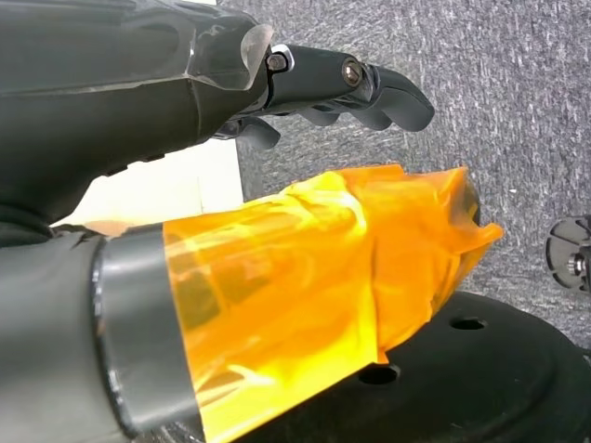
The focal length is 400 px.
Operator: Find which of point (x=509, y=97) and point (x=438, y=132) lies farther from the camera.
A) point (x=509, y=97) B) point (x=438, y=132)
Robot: B) point (x=438, y=132)
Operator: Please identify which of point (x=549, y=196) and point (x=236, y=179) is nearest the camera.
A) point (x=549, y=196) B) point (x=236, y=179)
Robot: A) point (x=549, y=196)
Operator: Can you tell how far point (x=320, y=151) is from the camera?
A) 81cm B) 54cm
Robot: A) 81cm
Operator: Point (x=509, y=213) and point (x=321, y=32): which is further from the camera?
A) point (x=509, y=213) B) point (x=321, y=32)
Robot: B) point (x=321, y=32)
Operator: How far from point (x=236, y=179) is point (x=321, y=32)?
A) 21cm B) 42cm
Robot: B) 42cm
